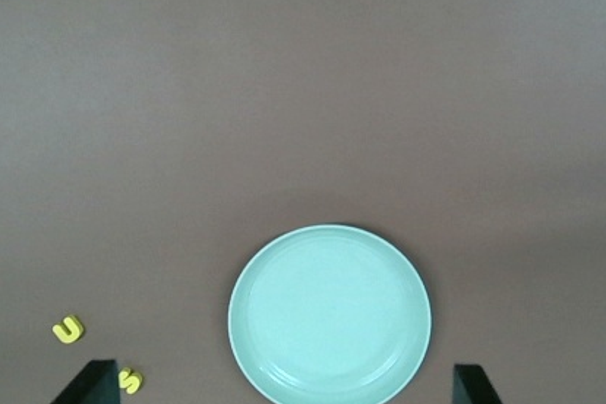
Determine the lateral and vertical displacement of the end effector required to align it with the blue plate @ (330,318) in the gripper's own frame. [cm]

right 1.6 cm, down 13.6 cm

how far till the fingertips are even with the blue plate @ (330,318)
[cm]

39.5 cm

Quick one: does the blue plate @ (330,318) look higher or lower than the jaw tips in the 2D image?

higher

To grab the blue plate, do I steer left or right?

right

